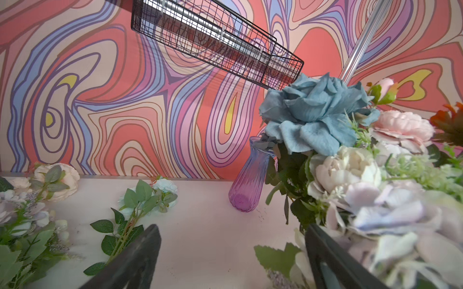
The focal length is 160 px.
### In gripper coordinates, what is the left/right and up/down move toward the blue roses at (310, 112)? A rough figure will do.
right 7 centimeters; up 5 centimeters

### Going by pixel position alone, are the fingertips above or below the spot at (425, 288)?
above

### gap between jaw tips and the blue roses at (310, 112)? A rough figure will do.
10 centimeters

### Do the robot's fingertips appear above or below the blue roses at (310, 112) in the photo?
below

